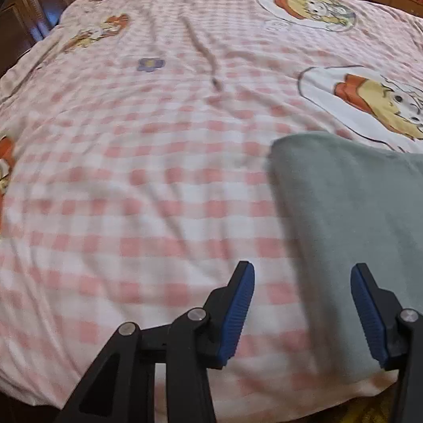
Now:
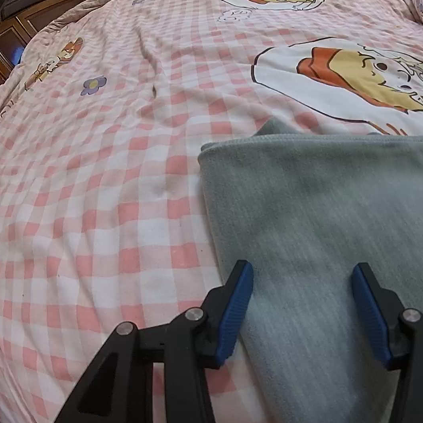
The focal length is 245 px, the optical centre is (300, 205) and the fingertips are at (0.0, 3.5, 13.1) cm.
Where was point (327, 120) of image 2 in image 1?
[358, 137]
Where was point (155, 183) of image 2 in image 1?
[236, 158]
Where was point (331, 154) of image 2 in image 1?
[370, 155]
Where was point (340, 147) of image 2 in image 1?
[376, 150]
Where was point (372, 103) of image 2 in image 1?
[389, 129]
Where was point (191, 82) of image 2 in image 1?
[248, 84]
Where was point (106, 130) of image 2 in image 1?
[179, 108]
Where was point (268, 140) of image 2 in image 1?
[327, 137]
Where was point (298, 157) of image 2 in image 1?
[346, 154]
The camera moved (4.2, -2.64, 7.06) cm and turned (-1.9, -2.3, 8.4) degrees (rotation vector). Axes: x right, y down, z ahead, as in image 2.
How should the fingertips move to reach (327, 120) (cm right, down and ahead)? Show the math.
Same point in image 1: (358, 137)
Lens distortion: small
With the camera's turn undone = (358, 137) rotated by (1.9, 2.3, -8.4) degrees = (358, 119)
Disparity in x = 358 - 327 = 31 px
Pixels from centre = 358 - 300 = 58 px
Depth = (focal length · move right - pixels from centre · move ahead) / disparity = (245 · 4.2 - 58 · 7.06) / 31 = (1029 - 409.48) / 31 = 619.52 / 31 = 20.0 cm
Right of the camera ≈ 2.3 cm
Down from the camera ≈ -7.3 cm
Offset = (right, down, depth) - fingertips = (2.3, -7.3, 20.0) - (0.0, 3.5, 13.1) = (2.3, -10.8, 6.9) cm
Is that point where the fingertips would close? no
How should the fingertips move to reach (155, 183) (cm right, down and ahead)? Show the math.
Same point in image 1: (236, 158)
Lens distortion: too large to triangulate
Depth ≈ 14.4 cm
Right of the camera ≈ -9.8 cm
Down from the camera ≈ -1.5 cm
Offset = (right, down, depth) - fingertips = (-9.8, -1.5, 14.4) - (0.0, 3.5, 13.1) = (-9.8, -5.0, 1.3) cm
Is that point where the fingertips would close? no
